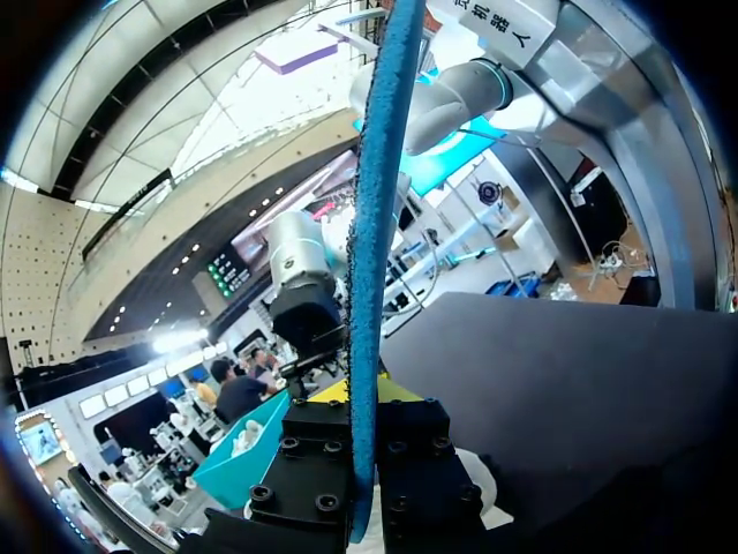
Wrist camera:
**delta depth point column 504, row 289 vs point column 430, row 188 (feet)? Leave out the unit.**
2.3

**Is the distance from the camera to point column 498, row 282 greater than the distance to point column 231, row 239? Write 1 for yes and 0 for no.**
0

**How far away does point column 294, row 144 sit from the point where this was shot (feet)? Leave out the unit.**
16.9

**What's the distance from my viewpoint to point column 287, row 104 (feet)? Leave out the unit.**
14.0

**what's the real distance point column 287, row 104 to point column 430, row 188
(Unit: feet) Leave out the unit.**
16.7

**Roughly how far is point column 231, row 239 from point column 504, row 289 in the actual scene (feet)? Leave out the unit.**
21.5

